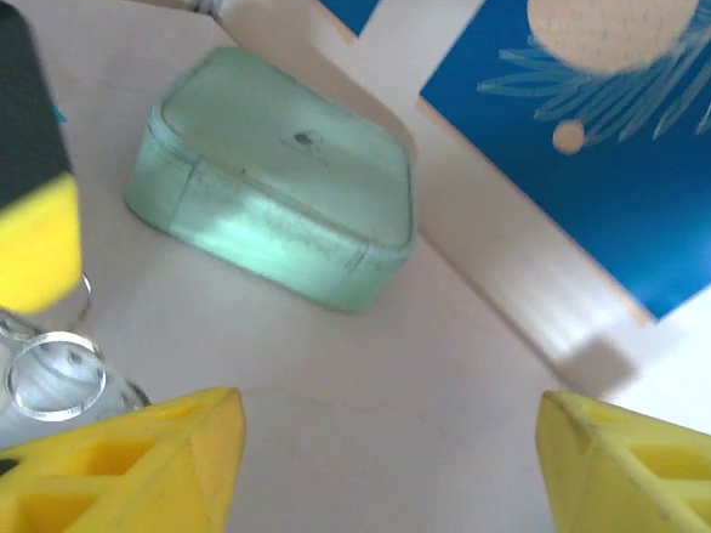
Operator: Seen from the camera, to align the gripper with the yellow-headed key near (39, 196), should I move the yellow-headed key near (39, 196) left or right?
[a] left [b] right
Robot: [b]
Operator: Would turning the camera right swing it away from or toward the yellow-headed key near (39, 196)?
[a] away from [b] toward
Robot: [a]
